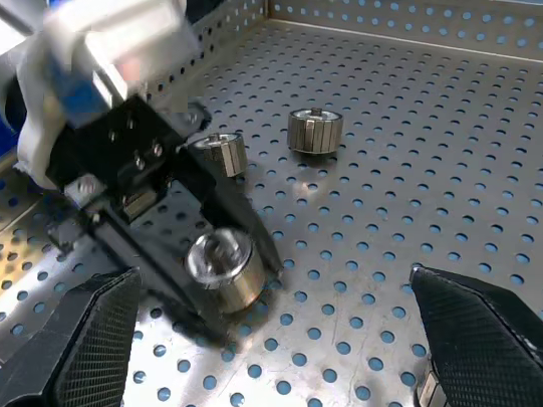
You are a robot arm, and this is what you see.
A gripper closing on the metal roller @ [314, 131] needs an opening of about 3.5 cm.
